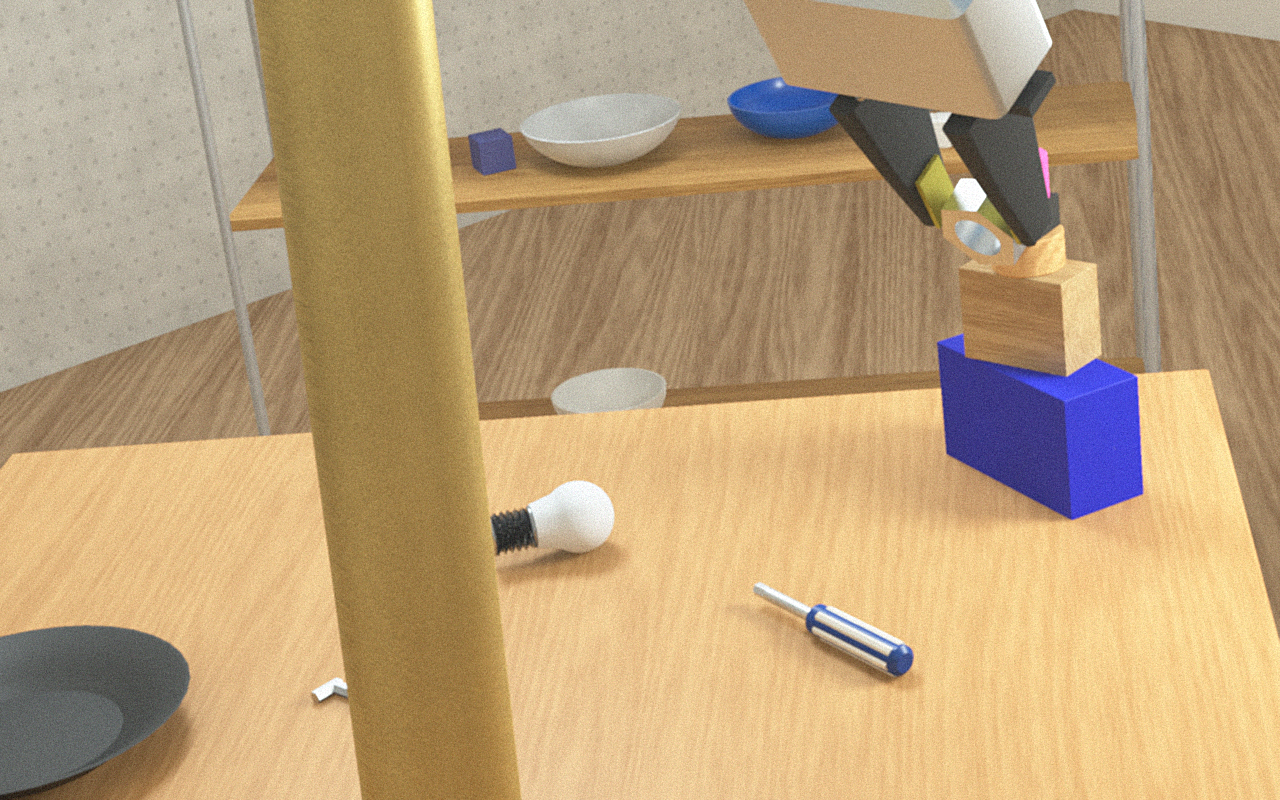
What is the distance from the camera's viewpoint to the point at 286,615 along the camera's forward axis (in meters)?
1.496

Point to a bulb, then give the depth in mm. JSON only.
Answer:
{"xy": [556, 521], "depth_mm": 1504}

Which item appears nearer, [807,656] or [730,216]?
[807,656]

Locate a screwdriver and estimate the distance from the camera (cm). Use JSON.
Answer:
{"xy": [846, 633], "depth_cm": 136.3}

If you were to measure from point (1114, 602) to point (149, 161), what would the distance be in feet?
9.543

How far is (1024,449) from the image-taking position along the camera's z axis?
151.1 centimetres

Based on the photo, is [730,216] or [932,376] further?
[730,216]

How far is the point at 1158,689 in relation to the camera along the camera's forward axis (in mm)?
1301

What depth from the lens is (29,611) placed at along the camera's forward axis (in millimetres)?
1542

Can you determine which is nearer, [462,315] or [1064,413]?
[462,315]

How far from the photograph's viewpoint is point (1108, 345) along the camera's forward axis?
3647 millimetres

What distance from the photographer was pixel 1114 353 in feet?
11.869

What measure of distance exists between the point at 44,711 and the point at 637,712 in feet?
1.079

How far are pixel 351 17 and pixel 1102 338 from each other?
3.011 m

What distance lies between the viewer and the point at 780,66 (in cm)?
99.6

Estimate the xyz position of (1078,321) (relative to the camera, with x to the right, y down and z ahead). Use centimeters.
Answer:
(25.0, -4.5, 148.9)

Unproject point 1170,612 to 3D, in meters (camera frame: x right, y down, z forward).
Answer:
(0.279, 0.112, 1.373)

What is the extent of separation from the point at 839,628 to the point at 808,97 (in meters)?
1.384

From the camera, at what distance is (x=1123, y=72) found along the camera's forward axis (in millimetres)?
2658
